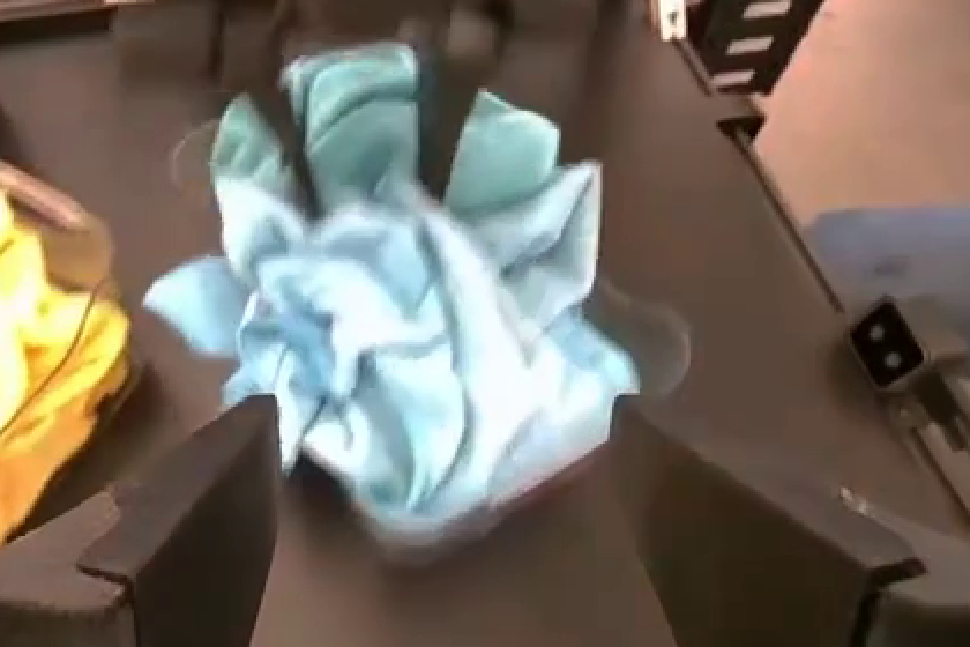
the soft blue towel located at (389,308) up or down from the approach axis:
Down.
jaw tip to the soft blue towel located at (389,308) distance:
193 mm.
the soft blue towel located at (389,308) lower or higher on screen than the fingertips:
Higher.
